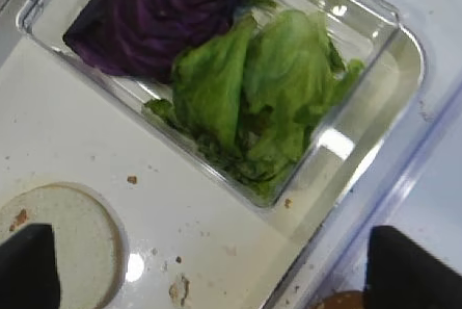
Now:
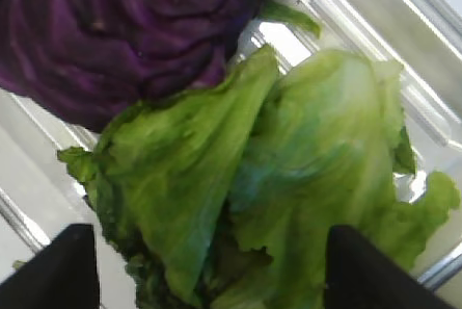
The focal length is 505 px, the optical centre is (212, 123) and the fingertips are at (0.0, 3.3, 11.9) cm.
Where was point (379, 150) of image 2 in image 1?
[318, 54]
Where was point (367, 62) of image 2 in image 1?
[303, 13]
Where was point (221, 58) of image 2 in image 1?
[226, 22]
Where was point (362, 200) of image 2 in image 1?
[314, 80]
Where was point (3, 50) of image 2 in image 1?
[105, 52]
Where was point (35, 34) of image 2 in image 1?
[129, 28]
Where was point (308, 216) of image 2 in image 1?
[286, 94]
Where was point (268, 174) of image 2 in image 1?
[261, 77]
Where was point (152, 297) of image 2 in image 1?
[213, 153]
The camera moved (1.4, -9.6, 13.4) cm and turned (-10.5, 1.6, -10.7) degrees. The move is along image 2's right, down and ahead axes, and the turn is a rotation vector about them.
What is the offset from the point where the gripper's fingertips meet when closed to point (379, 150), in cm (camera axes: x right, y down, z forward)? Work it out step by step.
Match in image 1: (318, 54)
Lens distortion: small
Without the rotation = (318, 54) rotated by (10.5, -1.6, 10.7) degrees = (327, -22)
Parallax in y = -22 - 150 = -172 px
Pixels from centre = -22 - 123 = -145 px
Depth = (focal length * move down - pixels from centre * move ahead) / parallax = (505 * (-9.6) - (-145) * 13.4) / (-172) = (-4848 - (-1943)) / (-172) = -2905 / (-172) = 16.9 cm
Right of the camera = (x - centre x) * depth / focal length = (379 - 212) * 16.9 / 505 = 5.6 cm
Down from the camera = (y - centre y) * depth / focal length = (150 - 123) * 16.9 / 505 = 0.9 cm
From the fingertips = (right, down, depth) - fingertips = (5.6, 0.9, 16.9) - (0.0, 3.3, 11.9) = (5.6, -2.4, 5.0) cm
If I closed now, would that point be between the fingertips? no
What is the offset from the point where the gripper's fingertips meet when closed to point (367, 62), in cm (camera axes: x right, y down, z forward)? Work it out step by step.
Match in image 1: (303, 13)
Lens distortion: small
Without the rotation = (303, 13) rotated by (10.5, -1.6, 10.7) degrees = (322, -69)
Parallax in y = -69 - 62 = -131 px
Pixels from centre = -69 - 123 = -192 px
Depth = (focal length * move down - pixels from centre * move ahead) / parallax = (505 * (-9.6) - (-192) * 13.4) / (-131) = (-4848 - (-2572.8)) / (-131) = -2275.2 / (-131) = 17.4 cm
Right of the camera = (x - centre x) * depth / focal length = (367 - 212) * 17.4 / 505 = 5.3 cm
Down from the camera = (y - centre y) * depth / focal length = (62 - 123) * 17.4 / 505 = -2.1 cm
From the fingertips = (right, down, depth) - fingertips = (5.3, -2.1, 17.4) - (0.0, 3.3, 11.9) = (5.3, -5.4, 5.5) cm
If I closed now, would that point be between the fingertips? no
